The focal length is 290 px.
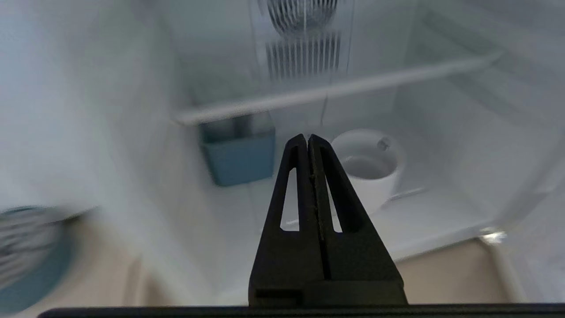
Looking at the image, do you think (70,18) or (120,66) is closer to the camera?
(70,18)

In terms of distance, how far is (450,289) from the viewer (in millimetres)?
319

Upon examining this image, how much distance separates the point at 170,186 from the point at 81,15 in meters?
0.121

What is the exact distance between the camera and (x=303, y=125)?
17.26 inches

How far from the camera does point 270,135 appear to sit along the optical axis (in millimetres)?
332

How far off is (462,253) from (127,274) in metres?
0.417

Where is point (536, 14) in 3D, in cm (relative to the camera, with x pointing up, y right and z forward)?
(11.2, 19.6, 22.0)

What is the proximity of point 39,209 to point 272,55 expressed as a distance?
0.371m

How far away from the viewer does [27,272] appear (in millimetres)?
317

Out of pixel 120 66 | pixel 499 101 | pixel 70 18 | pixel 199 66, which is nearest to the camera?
pixel 70 18

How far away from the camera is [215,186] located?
360mm

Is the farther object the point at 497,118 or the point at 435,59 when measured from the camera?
the point at 435,59

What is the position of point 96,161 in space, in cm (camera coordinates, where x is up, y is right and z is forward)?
(-0.1, -8.9, 13.4)

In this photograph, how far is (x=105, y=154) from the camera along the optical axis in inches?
5.33

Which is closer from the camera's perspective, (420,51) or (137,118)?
(137,118)

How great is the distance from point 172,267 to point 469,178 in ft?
1.069

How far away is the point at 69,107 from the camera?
0.114 m

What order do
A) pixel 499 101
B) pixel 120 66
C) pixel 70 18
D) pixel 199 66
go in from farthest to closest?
pixel 199 66 → pixel 499 101 → pixel 120 66 → pixel 70 18

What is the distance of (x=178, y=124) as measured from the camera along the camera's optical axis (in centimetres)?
25.4

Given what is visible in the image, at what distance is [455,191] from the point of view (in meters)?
0.344

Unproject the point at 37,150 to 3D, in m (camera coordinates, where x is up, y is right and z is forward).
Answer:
(0.009, -0.295, 0.336)
